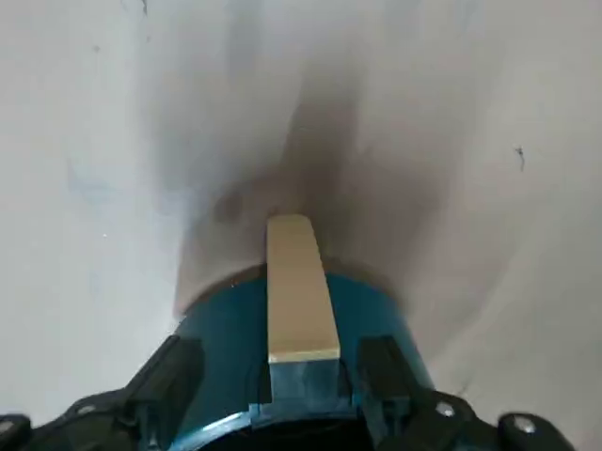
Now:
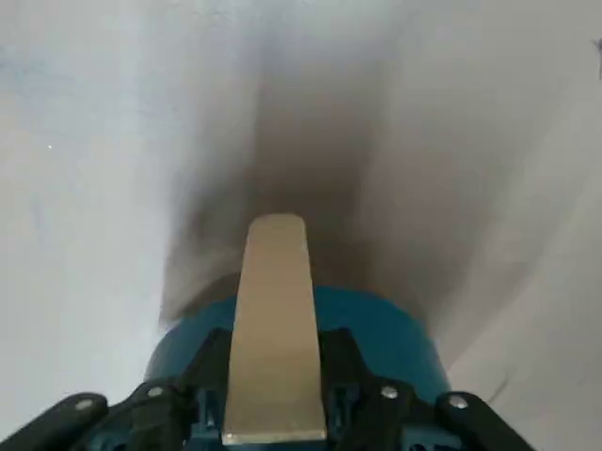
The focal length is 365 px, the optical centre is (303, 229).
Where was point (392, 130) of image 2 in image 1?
[367, 213]
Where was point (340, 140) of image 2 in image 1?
[328, 221]
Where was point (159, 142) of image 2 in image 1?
[189, 229]
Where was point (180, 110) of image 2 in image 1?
[205, 207]
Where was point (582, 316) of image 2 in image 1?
[525, 333]
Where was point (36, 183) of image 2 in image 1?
[93, 260]
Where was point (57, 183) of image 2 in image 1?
[110, 260]
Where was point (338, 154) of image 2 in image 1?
[326, 231]
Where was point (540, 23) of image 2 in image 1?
[475, 139]
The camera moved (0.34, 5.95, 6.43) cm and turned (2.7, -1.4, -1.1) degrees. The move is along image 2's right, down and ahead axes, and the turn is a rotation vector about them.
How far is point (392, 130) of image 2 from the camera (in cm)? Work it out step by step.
Match in image 1: (367, 213)
Lens distortion: small
Without the rotation = (367, 213) rotated by (-2.7, 1.4, 1.1) degrees = (376, 231)
Shift in y = 231 − 130 = 101 px
Pixels from centre = 231 − 229 = 2 px
Depth = (focal length × move down − pixels from centre × move ahead) / shift = (365 × 5.95 − 2 × 6.43) / 101 = (2171.75 − 12.86) / 101 = 2158.89 / 101 = 21.4 cm
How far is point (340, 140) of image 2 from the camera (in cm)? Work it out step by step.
Match in image 1: (328, 221)
Lens distortion: small
Without the rotation = (328, 221) rotated by (-2.7, 1.4, 1.1) degrees = (337, 239)
Shift in y = 239 − 140 = 99 px
Pixels from centre = 239 − 229 = 10 px
Depth = (focal length × move down − pixels from centre × move ahead) / shift = (365 × 5.95 − 10 × 6.43) / 99 = (2171.75 − 64.3) / 99 = 2107.45 / 99 = 21.3 cm
